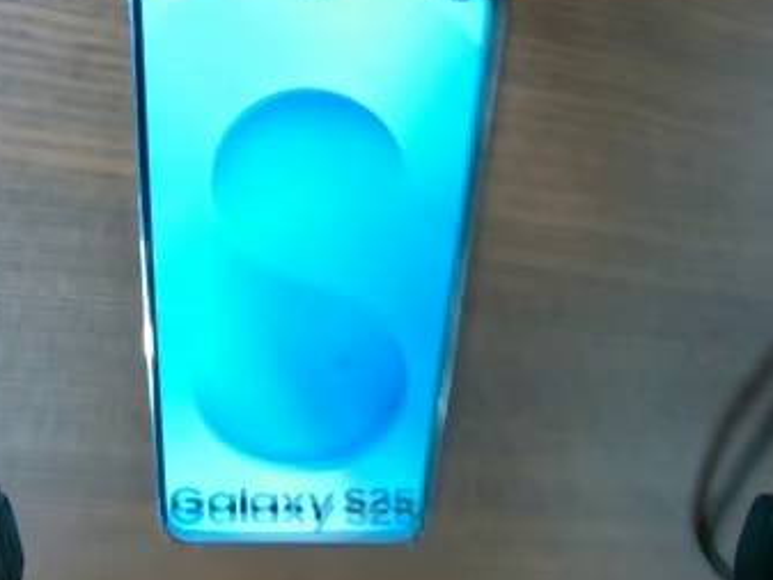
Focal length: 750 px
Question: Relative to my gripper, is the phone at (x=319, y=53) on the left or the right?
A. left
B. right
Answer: A

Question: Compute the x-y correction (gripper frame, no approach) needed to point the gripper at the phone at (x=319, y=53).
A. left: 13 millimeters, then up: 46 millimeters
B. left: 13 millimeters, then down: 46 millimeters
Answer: A

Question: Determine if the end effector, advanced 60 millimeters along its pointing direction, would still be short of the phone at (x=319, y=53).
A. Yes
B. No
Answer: A

